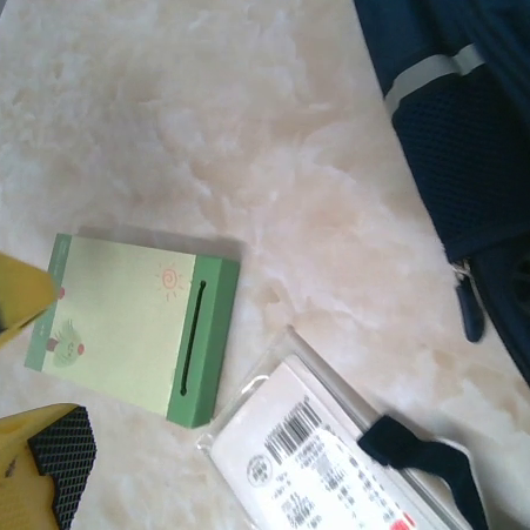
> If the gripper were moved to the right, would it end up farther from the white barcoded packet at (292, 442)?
Yep.
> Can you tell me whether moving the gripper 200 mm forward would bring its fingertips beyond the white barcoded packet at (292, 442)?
Yep.
